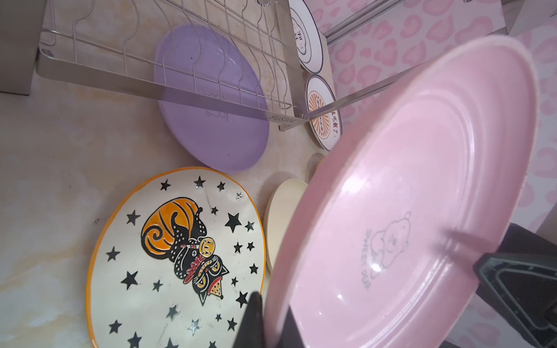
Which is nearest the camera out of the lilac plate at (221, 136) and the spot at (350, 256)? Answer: The spot at (350, 256)
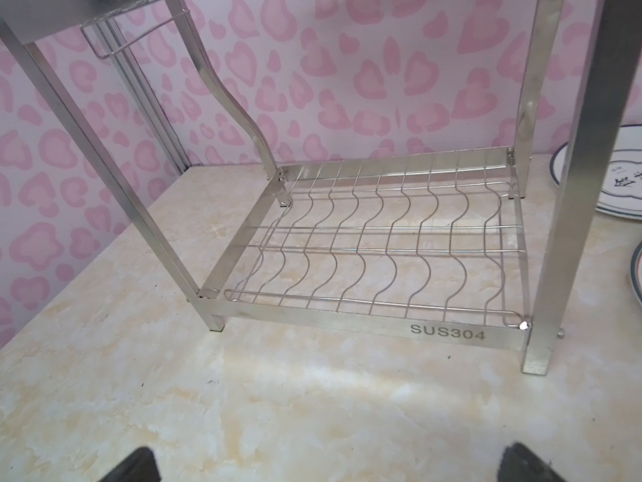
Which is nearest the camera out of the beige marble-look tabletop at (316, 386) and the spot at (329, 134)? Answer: The beige marble-look tabletop at (316, 386)
